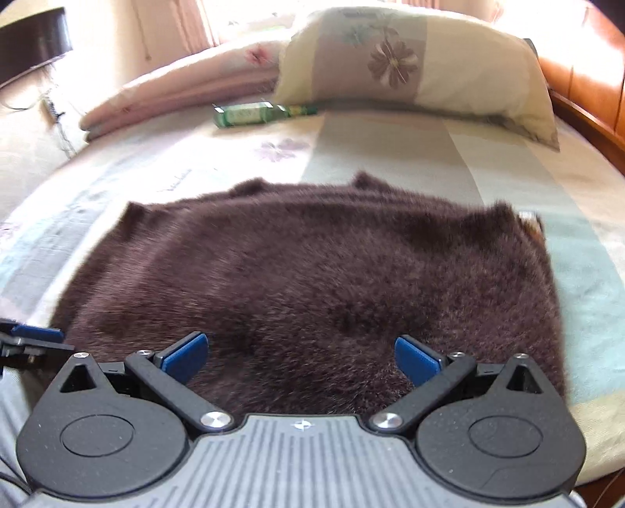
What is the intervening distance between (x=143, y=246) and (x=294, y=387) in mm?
211

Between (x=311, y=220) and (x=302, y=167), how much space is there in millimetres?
208

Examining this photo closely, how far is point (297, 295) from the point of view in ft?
0.635

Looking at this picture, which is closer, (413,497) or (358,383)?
(413,497)

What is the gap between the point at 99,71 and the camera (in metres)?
1.571

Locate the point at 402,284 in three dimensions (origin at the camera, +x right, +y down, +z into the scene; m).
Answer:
(0.070, 0.013, 0.193)

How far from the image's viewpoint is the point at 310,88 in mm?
570

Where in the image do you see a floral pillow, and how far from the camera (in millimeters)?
(410,70), 470 millimeters

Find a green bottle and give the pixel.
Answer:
(250, 113)

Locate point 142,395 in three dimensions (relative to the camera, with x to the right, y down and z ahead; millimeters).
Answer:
(-48, 40, 73)

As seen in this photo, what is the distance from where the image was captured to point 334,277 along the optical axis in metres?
0.201

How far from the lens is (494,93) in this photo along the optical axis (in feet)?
1.377

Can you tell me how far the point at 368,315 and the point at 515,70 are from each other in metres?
0.627

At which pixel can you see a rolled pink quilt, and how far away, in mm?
(176, 98), 862 mm

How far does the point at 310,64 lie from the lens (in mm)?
541

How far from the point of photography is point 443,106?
489 mm

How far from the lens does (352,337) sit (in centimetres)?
17.2

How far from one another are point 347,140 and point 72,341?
0.491 m

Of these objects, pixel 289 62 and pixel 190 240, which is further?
pixel 289 62

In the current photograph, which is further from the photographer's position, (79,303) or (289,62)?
(289,62)
